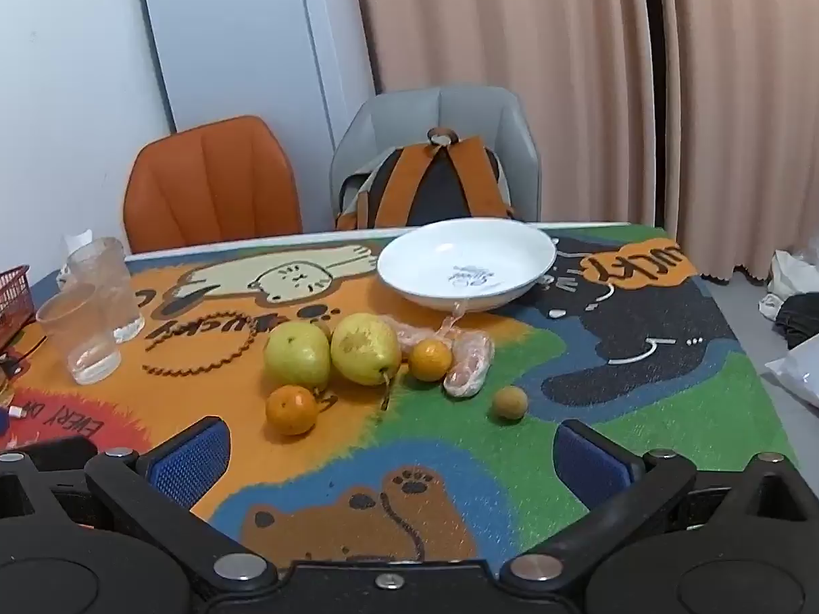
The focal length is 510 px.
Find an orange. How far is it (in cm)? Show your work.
Location: (290, 408)
Edge pixels: (265, 410), (317, 410)
Size in the image = 317 - 265 = 52 px
Actual size ≈ 4.3 cm
Distance = focal length × actual size / size in the image = 510 × 4.3 / 52 = 42.2 cm
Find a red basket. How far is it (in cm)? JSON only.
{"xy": [1, 304], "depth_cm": 66.0}
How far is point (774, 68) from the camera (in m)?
1.274
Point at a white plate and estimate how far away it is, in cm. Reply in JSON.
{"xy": [478, 265], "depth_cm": 61.4}
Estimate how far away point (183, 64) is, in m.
1.256
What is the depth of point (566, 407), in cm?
38.9
